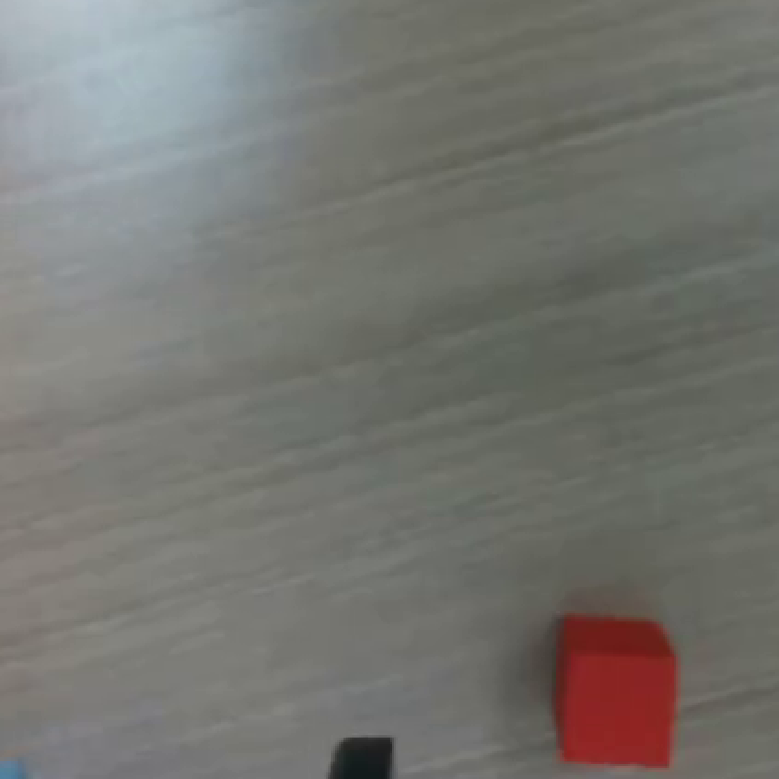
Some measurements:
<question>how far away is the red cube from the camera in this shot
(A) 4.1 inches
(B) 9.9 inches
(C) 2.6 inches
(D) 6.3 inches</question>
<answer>B</answer>
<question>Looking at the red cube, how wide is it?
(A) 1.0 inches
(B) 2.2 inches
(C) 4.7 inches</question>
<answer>A</answer>
